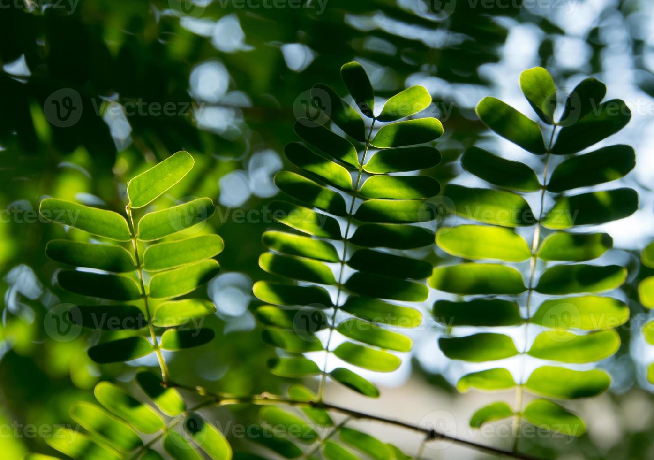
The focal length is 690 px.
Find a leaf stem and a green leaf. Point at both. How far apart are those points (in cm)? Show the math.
Leaf stem: at (531, 292), depth ≈ 15.1 cm
Green leaf: at (477, 279), depth ≈ 14.9 cm
Gap in the image plane ≈ 1.3 cm
Depth gap = 15.1 - 14.9 = 0.2 cm
Straight-line distance = √(gap in the image plane² + depth gap²) = √(1.3² + 0.2²) = 1.3 cm
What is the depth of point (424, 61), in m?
0.23
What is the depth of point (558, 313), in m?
0.15
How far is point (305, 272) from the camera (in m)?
0.15
